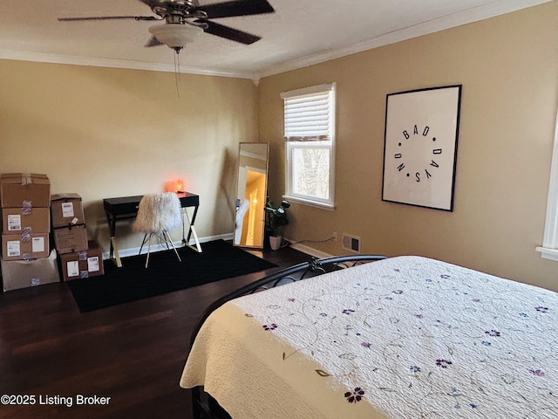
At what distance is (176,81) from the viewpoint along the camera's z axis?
4754mm

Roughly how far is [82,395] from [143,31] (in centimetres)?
269

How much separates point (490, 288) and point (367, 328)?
29.6 inches

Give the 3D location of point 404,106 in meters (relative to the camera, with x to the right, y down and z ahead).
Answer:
(1.07, -0.87, 3.29)

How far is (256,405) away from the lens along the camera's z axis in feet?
3.86

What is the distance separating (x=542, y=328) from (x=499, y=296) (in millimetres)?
287

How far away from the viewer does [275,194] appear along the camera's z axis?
525 cm

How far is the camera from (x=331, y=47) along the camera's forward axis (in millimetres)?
3820

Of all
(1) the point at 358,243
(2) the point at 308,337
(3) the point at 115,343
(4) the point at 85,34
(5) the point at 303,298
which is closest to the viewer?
(2) the point at 308,337

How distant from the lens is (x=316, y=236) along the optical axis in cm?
461

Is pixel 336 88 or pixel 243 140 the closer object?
pixel 336 88

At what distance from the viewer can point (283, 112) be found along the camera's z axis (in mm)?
4883

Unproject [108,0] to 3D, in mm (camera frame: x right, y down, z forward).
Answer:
(-1055, -1293, 2393)

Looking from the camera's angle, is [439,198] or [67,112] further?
[67,112]

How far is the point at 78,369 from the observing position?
2369 millimetres

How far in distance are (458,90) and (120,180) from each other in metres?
3.65

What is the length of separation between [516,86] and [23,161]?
4461 millimetres

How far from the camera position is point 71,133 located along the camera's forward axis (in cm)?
421

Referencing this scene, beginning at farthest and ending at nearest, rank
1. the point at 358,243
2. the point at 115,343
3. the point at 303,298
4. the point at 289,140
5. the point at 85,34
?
the point at 289,140 → the point at 358,243 → the point at 85,34 → the point at 115,343 → the point at 303,298

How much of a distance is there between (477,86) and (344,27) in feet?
3.70

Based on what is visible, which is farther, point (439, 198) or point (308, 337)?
point (439, 198)

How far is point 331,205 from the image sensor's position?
4.27 meters

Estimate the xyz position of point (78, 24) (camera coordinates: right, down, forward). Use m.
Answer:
(-1.52, -1.41, 2.94)
